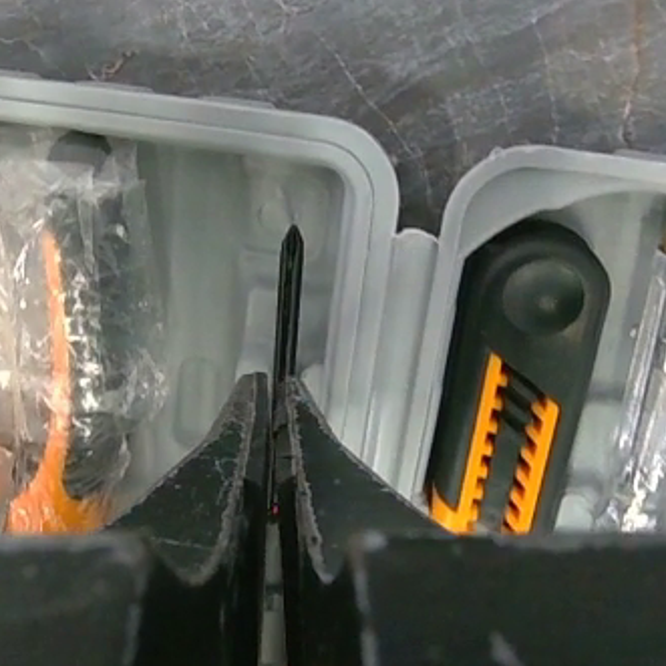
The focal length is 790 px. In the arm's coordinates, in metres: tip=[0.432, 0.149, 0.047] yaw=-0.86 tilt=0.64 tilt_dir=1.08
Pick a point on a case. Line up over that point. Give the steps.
Case: pixel (236, 172)
Spot straight below the gripper: (283, 372)
Gap right in the image ≈ -0.013 m
Gap up in the image ≈ 0.038 m
Image right, in the arm's axes = (cos(yaw), sin(yaw)) = (cos(-0.86), sin(-0.86)) = (0.652, -0.758)
Image up, in the arm's axes = (-sin(yaw), cos(yaw)) = (0.758, 0.652)
Move = gap right · image right + gap up · image up = -0.013 · (0.652, -0.758) + 0.038 · (0.758, 0.652) = (0.020, 0.035) m
New position = tip + move = (0.432, 0.149) + (0.020, 0.035) = (0.452, 0.184) m
Distance to move = √(0.020² + 0.035²) = 0.040 m
Lined up before moving (within 0.02 m)? 0.040 ≥ 0.02, so no
